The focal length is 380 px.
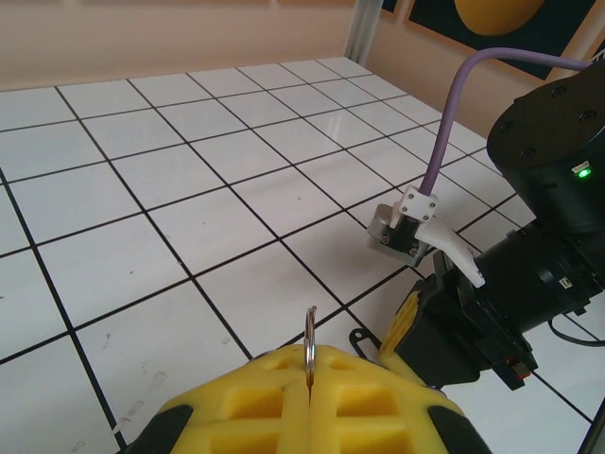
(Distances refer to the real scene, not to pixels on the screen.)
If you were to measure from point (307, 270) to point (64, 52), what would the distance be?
0.484m

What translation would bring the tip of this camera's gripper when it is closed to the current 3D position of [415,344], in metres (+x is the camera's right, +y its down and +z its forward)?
(0.076, 0.044, 0.158)

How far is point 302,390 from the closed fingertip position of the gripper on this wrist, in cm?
2.4

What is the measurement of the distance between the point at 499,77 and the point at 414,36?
0.680ft

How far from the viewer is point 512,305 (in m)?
0.227

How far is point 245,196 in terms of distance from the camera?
0.432 meters

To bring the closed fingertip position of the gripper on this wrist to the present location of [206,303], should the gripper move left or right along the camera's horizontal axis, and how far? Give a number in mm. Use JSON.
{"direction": "left", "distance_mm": 82}

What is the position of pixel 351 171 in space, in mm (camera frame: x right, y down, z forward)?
(69, -79, 513)

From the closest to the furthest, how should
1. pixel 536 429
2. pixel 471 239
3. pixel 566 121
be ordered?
pixel 566 121 → pixel 536 429 → pixel 471 239

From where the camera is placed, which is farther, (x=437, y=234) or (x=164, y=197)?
(x=164, y=197)

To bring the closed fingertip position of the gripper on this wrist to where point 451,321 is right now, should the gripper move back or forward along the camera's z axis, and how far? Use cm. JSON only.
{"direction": "forward", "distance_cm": 14.7}

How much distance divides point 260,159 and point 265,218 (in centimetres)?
11.4

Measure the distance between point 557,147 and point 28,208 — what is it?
424 mm

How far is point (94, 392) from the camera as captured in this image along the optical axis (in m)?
0.252

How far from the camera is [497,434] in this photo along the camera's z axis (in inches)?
11.18

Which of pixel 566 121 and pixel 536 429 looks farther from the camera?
pixel 536 429

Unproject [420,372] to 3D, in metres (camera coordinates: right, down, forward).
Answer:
(0.083, 0.100, 0.259)

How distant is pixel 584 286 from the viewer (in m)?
0.210

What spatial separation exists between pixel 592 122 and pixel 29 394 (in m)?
0.355

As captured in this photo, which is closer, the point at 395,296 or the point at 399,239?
the point at 399,239

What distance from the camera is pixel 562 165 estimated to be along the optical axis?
0.168 meters

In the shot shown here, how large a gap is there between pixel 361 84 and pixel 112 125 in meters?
0.486

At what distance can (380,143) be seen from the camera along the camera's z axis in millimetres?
589

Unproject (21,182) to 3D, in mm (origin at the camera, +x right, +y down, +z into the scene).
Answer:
(-287, -48, 381)

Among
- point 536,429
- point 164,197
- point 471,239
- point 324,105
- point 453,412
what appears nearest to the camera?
point 453,412

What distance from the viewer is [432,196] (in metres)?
0.230

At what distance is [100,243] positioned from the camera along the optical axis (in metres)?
0.344
